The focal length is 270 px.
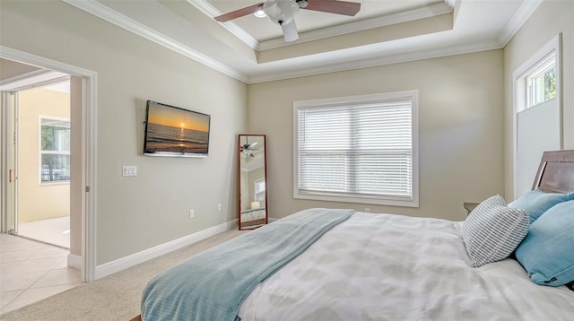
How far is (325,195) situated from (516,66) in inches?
118

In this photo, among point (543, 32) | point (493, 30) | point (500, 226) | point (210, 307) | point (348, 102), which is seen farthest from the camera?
point (348, 102)

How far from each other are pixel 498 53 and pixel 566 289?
11.5 feet

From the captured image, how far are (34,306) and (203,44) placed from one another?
10.6 feet

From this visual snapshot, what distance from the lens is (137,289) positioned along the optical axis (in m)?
2.63

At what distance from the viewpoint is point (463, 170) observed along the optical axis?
3.79 metres

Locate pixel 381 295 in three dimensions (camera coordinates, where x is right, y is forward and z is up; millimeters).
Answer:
(375, 1091, -535)

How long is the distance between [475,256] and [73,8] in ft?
12.4

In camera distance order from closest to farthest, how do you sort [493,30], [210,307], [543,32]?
[210,307] → [543,32] → [493,30]

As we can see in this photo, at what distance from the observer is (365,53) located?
13.1 ft

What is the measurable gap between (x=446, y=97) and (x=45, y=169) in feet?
24.7

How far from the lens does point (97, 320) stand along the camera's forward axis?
6.95 ft

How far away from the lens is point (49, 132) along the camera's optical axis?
5.76 meters

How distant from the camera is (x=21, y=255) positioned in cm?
353

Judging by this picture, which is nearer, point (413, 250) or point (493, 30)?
point (413, 250)

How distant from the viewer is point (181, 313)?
3.95 feet

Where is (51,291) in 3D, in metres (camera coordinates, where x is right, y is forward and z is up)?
(-2.21, 2.58, -1.23)

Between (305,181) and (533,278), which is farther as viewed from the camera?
(305,181)

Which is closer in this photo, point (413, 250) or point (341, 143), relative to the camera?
point (413, 250)

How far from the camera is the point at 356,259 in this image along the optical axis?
1.45 metres

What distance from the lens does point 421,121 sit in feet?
13.1

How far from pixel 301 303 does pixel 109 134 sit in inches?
111

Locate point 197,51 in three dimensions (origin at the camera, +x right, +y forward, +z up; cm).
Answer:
(-127, 391, 155)
